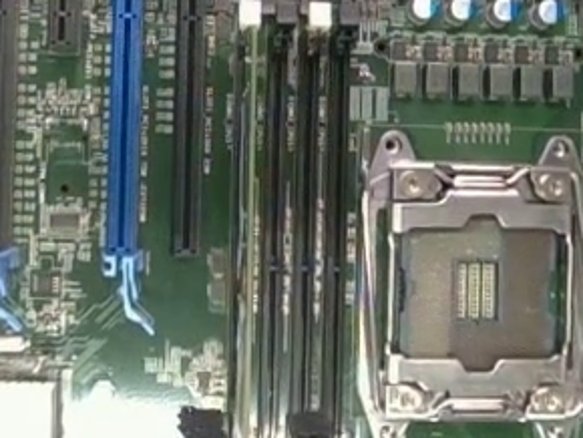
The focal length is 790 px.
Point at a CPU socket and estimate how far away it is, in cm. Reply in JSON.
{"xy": [477, 328], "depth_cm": 26.0}
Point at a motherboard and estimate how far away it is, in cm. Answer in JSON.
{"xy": [258, 133], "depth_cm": 26.2}
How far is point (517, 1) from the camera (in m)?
0.26
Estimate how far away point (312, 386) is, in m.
0.26
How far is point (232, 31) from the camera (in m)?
0.26
